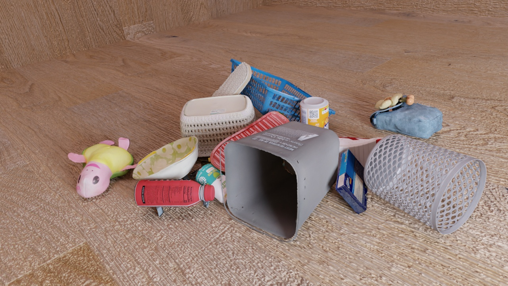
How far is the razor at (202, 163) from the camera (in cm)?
96.6
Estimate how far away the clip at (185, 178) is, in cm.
90.2
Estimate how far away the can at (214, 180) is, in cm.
87.3
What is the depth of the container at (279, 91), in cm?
121.2
